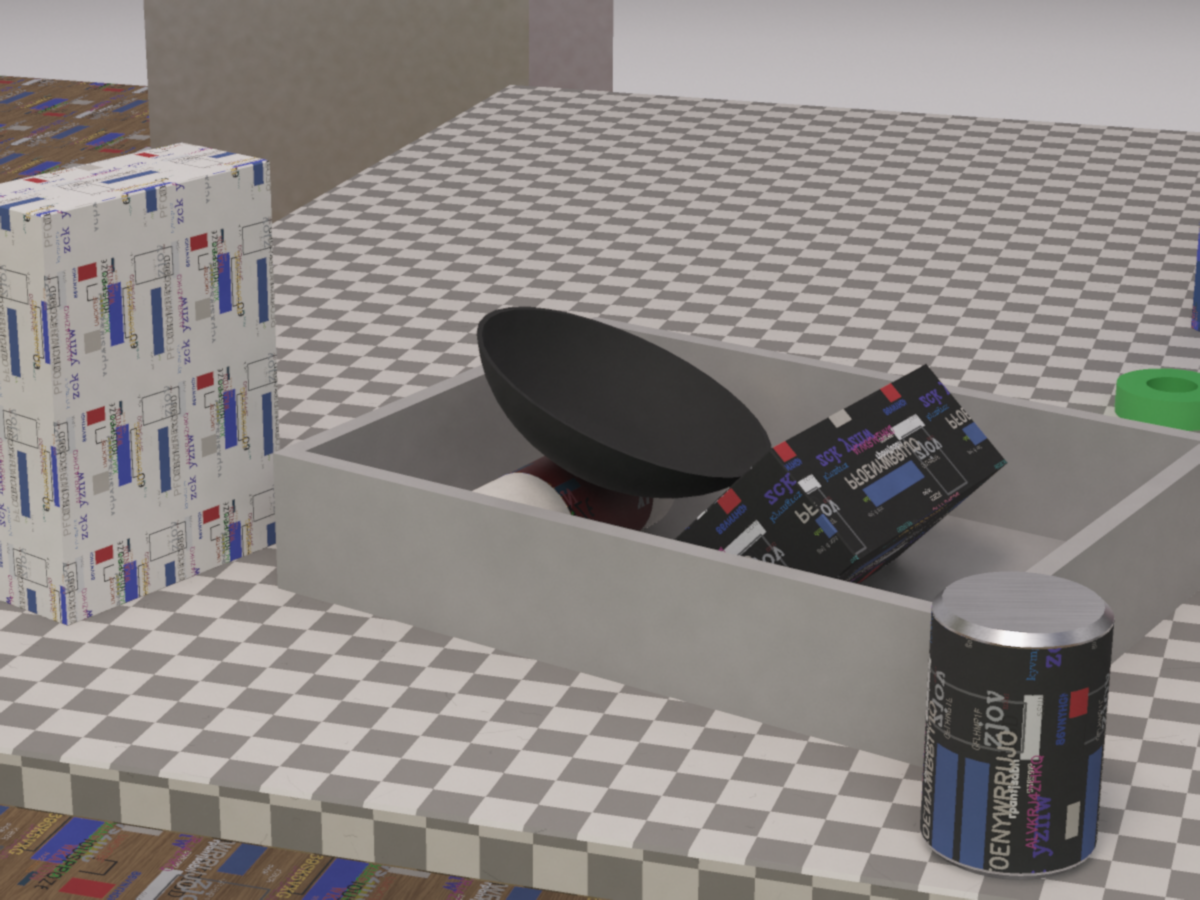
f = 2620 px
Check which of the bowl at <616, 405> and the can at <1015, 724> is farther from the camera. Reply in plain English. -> It would be the bowl.
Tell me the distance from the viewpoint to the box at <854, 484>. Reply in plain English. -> It's 126cm away.
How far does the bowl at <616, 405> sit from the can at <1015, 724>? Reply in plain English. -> 42cm
